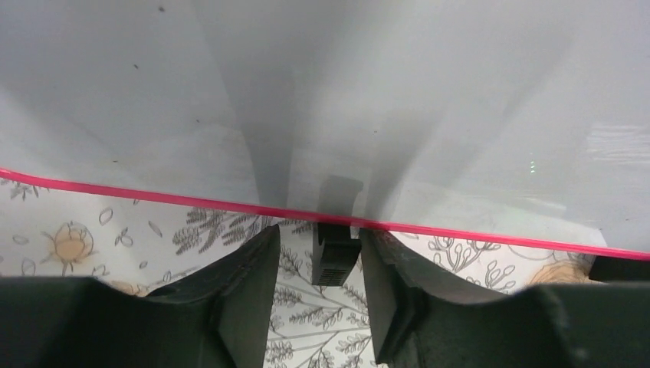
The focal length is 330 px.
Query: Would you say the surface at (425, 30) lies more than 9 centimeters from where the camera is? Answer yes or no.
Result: yes
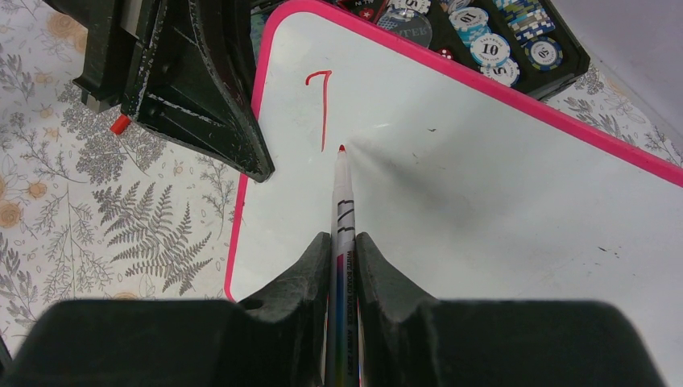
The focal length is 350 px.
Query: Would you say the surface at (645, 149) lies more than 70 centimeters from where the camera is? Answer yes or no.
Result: no
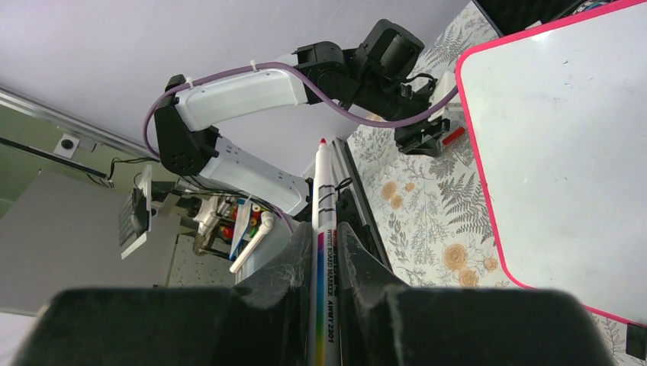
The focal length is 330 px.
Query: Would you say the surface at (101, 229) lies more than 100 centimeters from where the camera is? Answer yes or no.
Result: yes
